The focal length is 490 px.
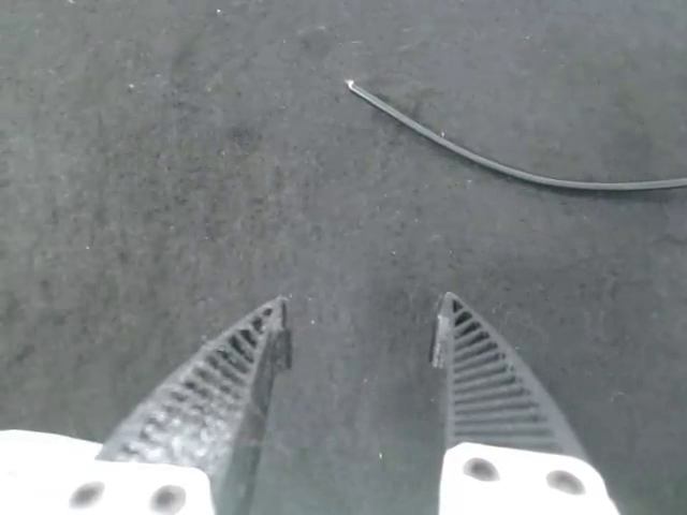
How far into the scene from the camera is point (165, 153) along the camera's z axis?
18.9 centimetres

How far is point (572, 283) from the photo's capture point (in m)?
0.166

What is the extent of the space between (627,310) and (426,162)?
84 mm

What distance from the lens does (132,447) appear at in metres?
0.082

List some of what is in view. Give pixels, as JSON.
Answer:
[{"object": "thin black wire", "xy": [483, 161]}]

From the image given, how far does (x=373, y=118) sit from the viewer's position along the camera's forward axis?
0.187 metres

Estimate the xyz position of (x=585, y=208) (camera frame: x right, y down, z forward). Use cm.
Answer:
(8.8, -1.5, 17.3)

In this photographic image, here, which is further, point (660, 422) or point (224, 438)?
point (660, 422)

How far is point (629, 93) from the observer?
0.601 feet

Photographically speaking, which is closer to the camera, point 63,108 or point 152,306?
point 152,306

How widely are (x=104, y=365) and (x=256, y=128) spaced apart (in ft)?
0.334

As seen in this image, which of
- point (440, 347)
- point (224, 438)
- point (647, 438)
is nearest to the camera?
point (224, 438)

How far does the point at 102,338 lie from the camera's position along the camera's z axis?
0.564ft

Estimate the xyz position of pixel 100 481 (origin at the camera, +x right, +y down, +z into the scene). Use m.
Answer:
(-0.036, 0.035, 0.074)

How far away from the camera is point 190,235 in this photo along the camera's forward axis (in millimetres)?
179

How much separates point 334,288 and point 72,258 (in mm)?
98

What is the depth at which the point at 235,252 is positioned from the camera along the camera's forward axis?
0.176 meters

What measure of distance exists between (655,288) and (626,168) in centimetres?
4.4
